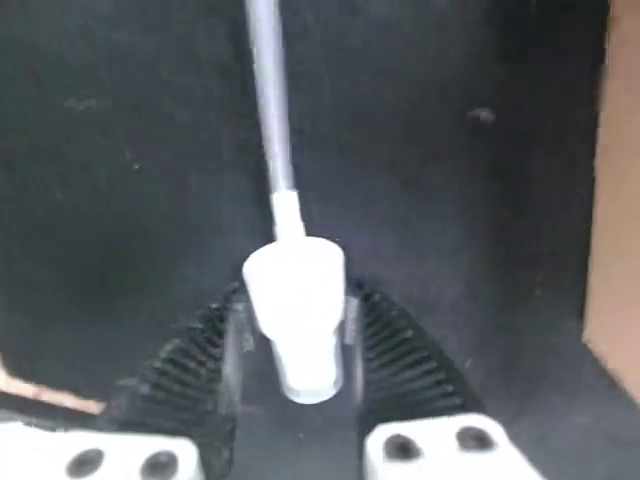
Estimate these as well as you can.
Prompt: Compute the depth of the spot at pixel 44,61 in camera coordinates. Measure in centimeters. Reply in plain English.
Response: From where the picture was taken, the spot at pixel 44,61 is about 10.6 cm away.

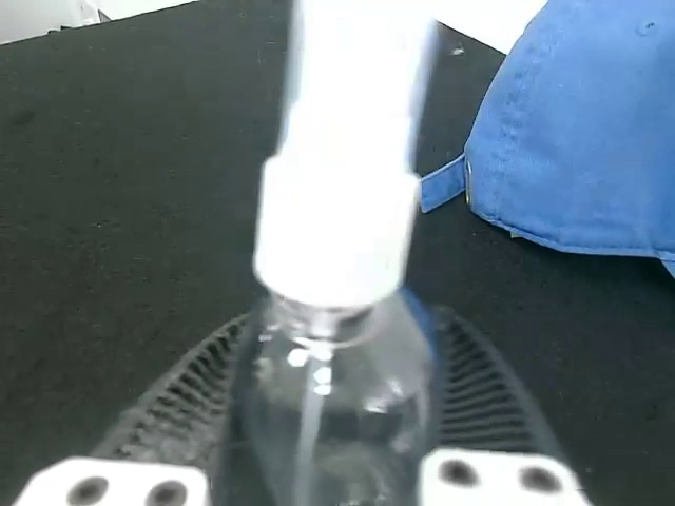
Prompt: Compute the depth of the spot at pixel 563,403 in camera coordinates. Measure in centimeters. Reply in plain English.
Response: From where the picture was taken, the spot at pixel 563,403 is about 17.6 cm away.

